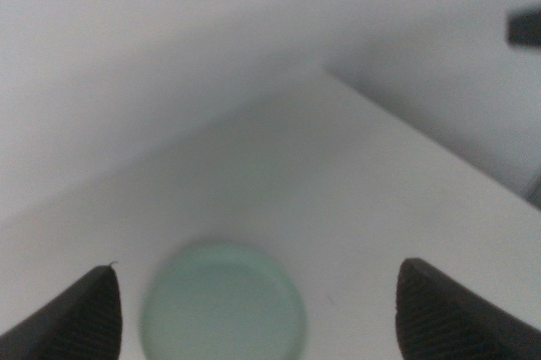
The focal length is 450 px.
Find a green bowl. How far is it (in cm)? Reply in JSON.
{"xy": [222, 306], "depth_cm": 54.3}
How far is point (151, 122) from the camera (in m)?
0.68
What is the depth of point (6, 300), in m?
0.55
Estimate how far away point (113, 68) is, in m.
0.58
